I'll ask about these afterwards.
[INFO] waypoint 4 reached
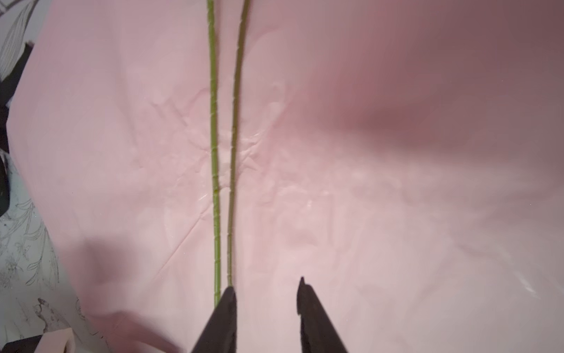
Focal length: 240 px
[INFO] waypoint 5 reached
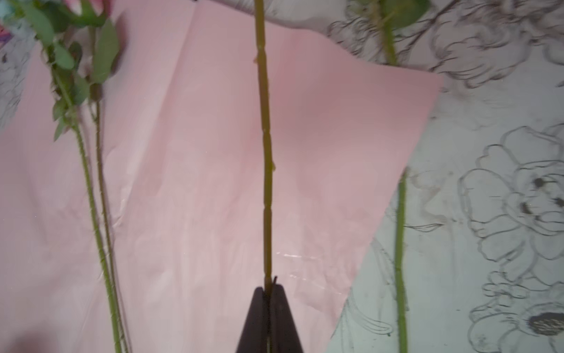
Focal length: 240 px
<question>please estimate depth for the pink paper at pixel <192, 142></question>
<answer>roughly 25.4 cm</answer>
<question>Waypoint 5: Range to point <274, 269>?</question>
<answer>roughly 23.5 cm</answer>
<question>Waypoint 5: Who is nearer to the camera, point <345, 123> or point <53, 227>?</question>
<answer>point <345, 123></answer>
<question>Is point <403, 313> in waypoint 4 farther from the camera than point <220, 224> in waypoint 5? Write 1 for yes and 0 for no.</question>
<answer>0</answer>
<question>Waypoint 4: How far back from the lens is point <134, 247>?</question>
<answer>roughly 25.9 cm</answer>
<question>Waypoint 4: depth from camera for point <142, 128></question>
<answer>roughly 22.9 cm</answer>
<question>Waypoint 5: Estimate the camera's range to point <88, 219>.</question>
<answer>roughly 29.7 cm</answer>
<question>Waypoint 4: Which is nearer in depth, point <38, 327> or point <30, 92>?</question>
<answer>point <30, 92></answer>
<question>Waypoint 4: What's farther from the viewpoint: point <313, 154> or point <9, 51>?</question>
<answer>point <9, 51></answer>
